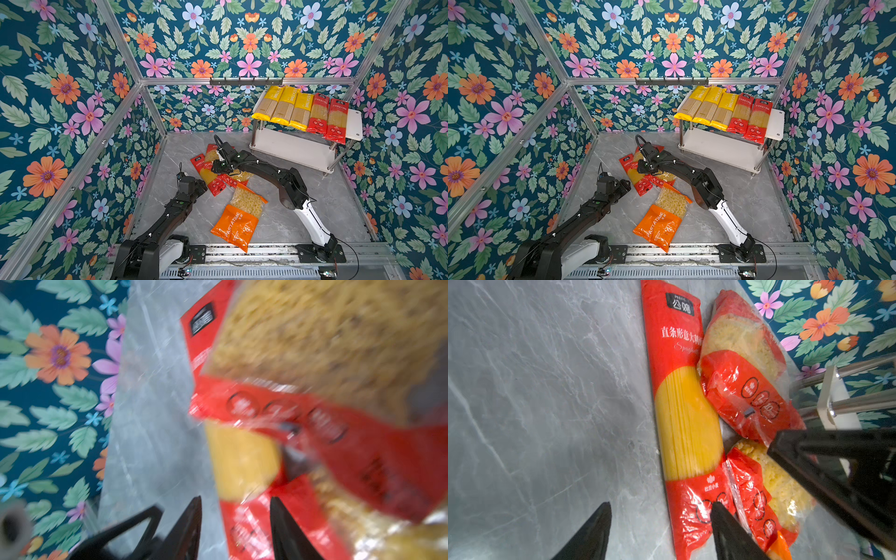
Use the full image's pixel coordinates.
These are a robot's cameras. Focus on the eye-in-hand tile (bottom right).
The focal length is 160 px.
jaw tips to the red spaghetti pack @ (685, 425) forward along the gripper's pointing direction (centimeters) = 8.2
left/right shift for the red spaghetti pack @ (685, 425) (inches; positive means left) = -1.0
